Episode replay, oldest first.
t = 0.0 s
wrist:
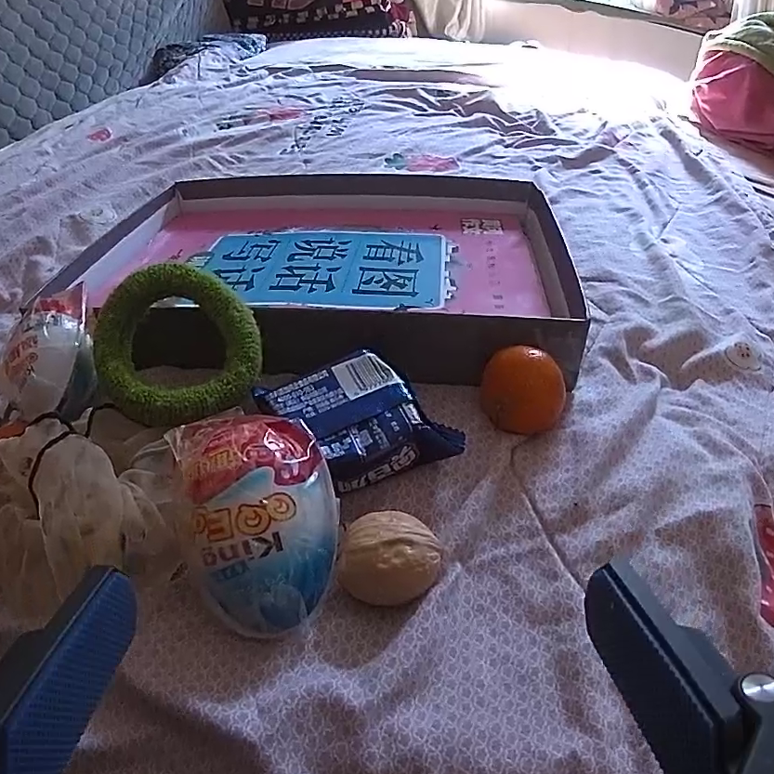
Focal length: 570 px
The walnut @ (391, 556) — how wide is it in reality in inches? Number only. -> 1.3
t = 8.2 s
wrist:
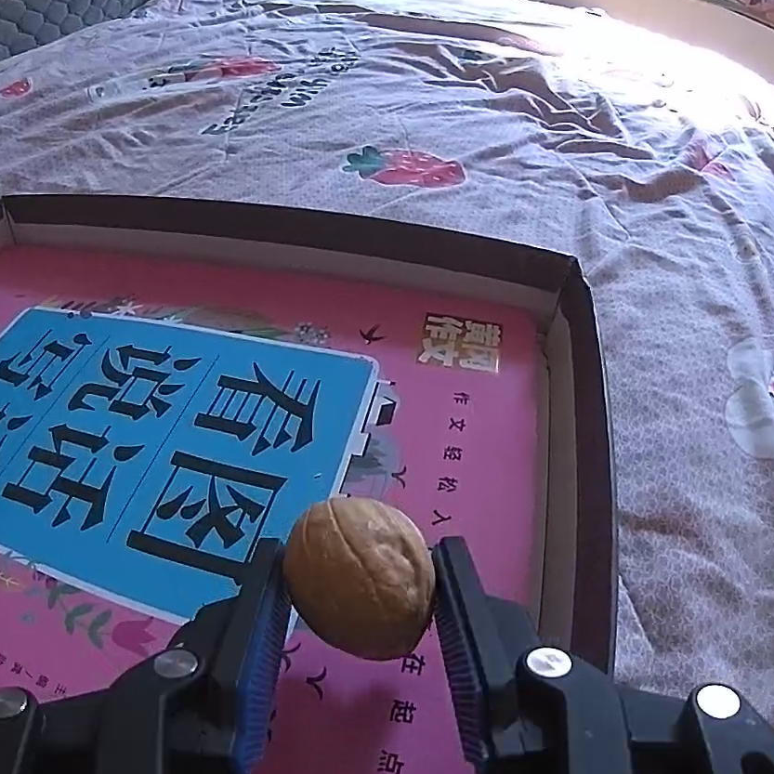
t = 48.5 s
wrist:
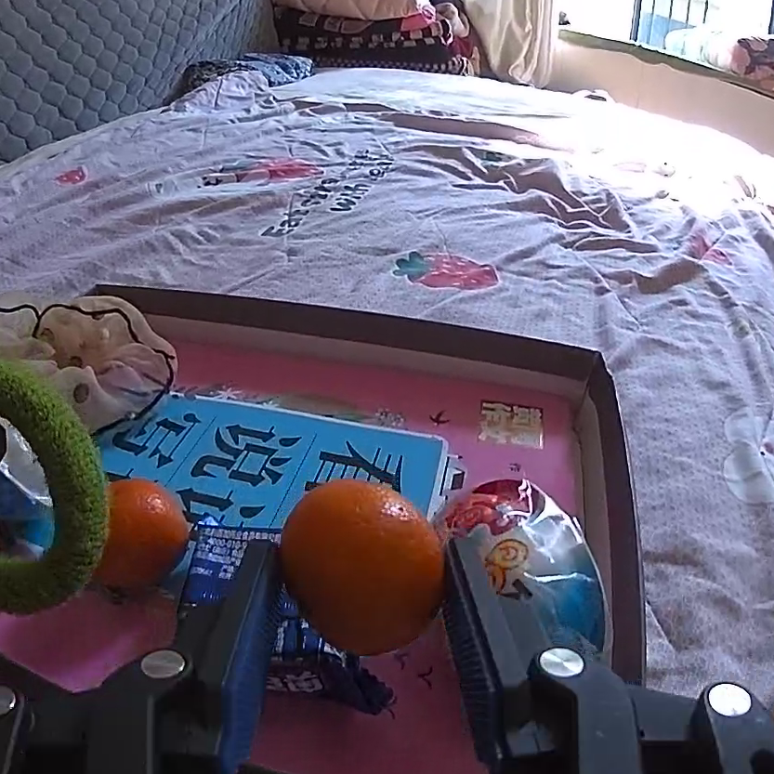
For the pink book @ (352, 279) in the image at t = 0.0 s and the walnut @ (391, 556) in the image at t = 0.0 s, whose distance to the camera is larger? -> pink book
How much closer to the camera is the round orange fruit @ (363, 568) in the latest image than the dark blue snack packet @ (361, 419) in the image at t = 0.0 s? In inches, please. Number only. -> 4.3
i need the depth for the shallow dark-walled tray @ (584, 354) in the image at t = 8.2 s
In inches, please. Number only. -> 7.3
